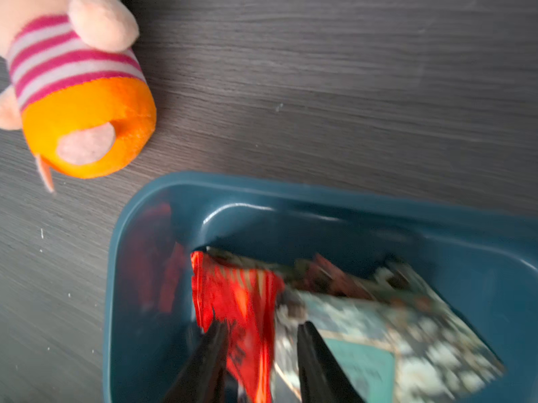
(1) Reply with right or left: which side of the blue box at [199, 181] is the tea bags at [373, 313] on in the image?
Solution: right
(2) If the robot picked up the red tea bag at [235, 297], would it need to carry it left or right to reach the tea bags at [373, 313]?
Solution: right
(3) To get to the red tea bag at [235, 297], does the blue box at [199, 181] need to travel up or down in the frame?
Solution: down
(4) In the image, to move the tea bags at [373, 313] to the blue box at [199, 181], is the direction down or up?
Solution: up
